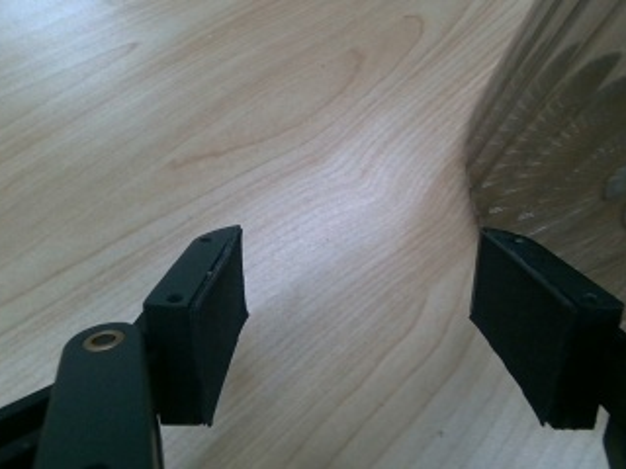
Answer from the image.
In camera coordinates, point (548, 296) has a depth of 7 centimeters.
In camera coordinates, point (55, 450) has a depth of 5 centimeters.
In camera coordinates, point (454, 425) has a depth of 13 centimeters.
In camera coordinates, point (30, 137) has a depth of 15 centimeters.
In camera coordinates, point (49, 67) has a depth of 17 centimeters.
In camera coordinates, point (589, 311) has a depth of 7 centimeters.
